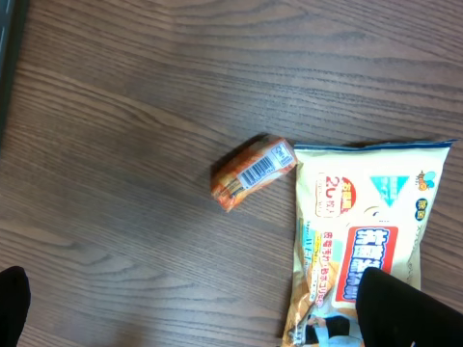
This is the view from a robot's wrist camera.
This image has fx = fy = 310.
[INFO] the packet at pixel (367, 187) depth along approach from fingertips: 18.5cm
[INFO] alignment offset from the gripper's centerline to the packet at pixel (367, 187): 16.7cm right; 6.6cm down
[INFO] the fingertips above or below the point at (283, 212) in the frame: below
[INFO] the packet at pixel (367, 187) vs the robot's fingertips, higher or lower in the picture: higher
